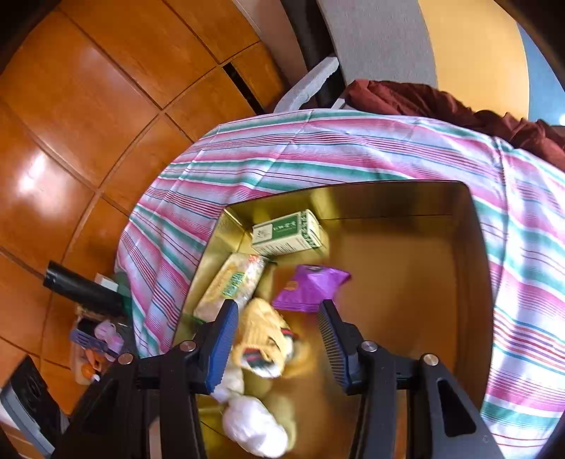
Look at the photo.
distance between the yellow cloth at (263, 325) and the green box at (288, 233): 3.5in
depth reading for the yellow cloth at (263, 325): 6.7in
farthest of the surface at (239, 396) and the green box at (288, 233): The green box at (288, 233)
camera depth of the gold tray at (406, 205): 6.8in
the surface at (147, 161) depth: 27.3in
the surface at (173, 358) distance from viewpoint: 2.7in
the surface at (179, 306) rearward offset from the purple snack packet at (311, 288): 3.2in
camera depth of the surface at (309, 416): 5.5in
